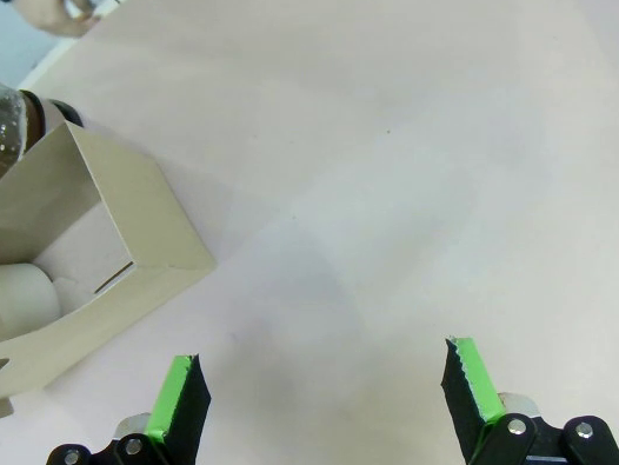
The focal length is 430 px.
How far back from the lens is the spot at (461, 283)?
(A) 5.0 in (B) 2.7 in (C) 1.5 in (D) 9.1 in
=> (D) 9.1 in
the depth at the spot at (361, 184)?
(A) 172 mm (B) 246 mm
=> (B) 246 mm
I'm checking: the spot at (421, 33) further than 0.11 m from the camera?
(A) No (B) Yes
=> (B) Yes
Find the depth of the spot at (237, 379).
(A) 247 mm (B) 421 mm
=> (A) 247 mm
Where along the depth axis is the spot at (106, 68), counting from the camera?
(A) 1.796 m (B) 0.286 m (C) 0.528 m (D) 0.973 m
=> (B) 0.286 m
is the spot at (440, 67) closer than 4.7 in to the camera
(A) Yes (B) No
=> (B) No
